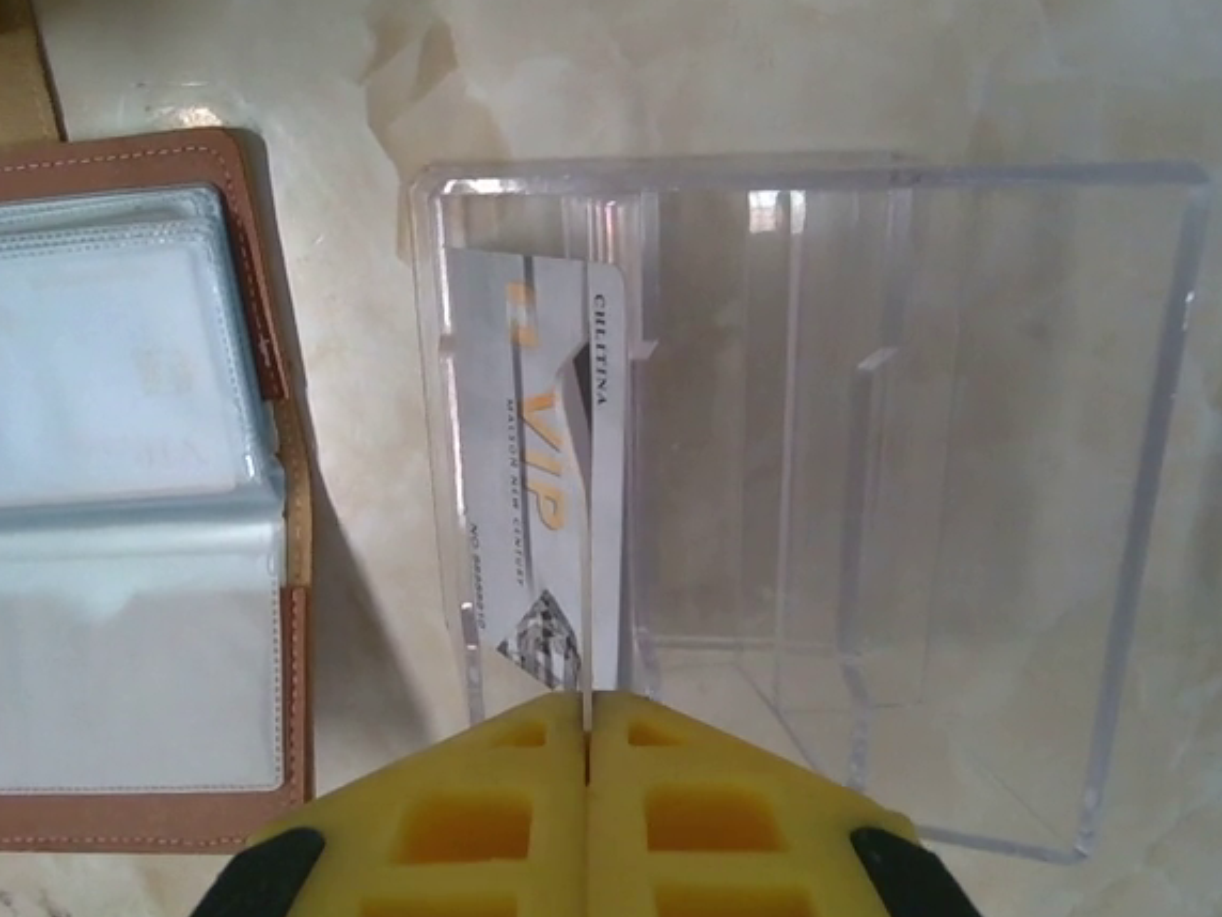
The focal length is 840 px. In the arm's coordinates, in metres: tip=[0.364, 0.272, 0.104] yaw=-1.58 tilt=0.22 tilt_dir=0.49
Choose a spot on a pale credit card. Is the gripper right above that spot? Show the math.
Pale credit card: pixel (539, 475)
Spot straight below the gripper: (620, 556)
Offset right in the picture ~ -0.015 m
Offset up in the picture ~ 0.010 m
Picture right, in the arm's axes = (cos(yaw), sin(yaw)) = (cos(-1.58), sin(-1.58)) = (-0.009, -1.000)
Picture up, in the arm's axes = (-sin(yaw), cos(yaw)) = (1.000, -0.009)
Move = offset right * picture right + offset up * picture up = -0.015 * (-0.009, -1.000) + 0.010 * (1.000, -0.009) = (0.010, 0.015) m
New position = tip + move = (0.364, 0.272) + (0.010, 0.015) = (0.374, 0.287) m
Length of the move = sqrt(0.010**2 + 0.015**2) = 0.018 m
Lined up (within 0.02 m)? 0.018 < 0.02, so yes
